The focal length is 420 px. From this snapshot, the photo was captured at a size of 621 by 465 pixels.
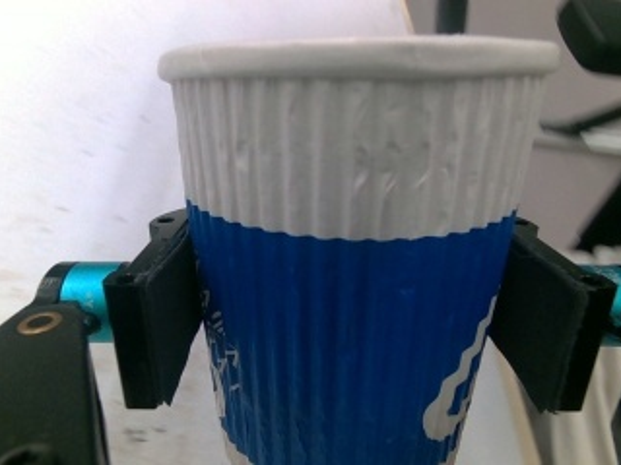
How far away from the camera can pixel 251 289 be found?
0.073 m

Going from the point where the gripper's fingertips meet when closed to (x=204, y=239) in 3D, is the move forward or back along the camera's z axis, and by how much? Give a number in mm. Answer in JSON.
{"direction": "back", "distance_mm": 34}

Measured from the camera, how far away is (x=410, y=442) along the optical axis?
0.264ft

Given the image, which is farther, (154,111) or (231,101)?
(154,111)

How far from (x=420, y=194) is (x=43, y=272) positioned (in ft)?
0.673

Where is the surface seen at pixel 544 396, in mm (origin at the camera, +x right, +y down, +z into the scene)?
(45, 32, 82)

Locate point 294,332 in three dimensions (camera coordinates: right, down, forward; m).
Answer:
(-0.003, 0.017, 0.072)

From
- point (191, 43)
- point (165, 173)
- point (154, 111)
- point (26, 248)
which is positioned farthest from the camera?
point (191, 43)

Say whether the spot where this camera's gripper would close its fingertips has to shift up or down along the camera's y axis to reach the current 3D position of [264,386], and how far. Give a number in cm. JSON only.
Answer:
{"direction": "down", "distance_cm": 2.3}

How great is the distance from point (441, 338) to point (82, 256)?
0.193 meters

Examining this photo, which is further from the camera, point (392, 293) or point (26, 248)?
point (26, 248)

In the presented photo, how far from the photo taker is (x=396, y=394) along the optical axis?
7.5 cm

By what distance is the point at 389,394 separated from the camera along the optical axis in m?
0.074

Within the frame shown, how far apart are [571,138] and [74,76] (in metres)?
1.256

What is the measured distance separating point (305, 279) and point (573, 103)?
4.770ft

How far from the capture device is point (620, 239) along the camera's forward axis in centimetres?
41.9

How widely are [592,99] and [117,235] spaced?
1.452 m

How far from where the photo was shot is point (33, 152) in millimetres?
243

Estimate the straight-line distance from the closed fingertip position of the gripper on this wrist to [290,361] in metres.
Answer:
0.043

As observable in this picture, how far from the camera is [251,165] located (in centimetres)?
6.4

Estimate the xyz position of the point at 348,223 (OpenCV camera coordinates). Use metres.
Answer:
(0.006, -0.001, 0.063)

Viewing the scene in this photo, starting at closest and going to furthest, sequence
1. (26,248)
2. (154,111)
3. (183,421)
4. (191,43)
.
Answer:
(183,421)
(26,248)
(154,111)
(191,43)

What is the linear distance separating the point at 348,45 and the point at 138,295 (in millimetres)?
53

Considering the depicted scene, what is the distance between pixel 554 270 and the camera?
79 millimetres

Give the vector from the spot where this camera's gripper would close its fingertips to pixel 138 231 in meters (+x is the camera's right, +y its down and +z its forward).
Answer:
(-0.098, -0.007, 0.108)

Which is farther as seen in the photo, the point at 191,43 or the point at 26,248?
the point at 191,43

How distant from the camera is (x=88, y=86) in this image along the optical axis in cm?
28.0
